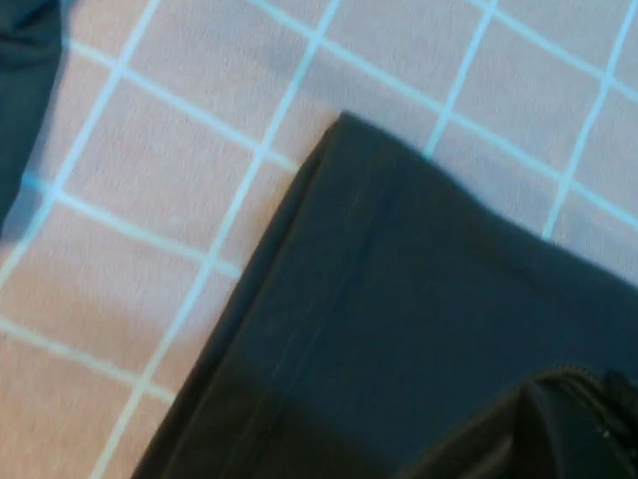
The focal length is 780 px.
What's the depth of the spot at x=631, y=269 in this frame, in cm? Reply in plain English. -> The distance from the camera to the spot at x=631, y=269 is 26.9 centimeters.
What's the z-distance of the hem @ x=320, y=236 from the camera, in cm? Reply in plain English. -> The hem @ x=320, y=236 lies at roughly 23.3 centimeters from the camera.
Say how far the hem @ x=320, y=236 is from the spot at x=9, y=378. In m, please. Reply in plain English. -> As the crow flies, the hem @ x=320, y=236 to the spot at x=9, y=378 is 0.095 meters.
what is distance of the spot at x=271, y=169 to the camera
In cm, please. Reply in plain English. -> Relative to the camera, the spot at x=271, y=169 sits at a depth of 23.5 centimeters.
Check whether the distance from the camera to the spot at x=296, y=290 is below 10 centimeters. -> No.
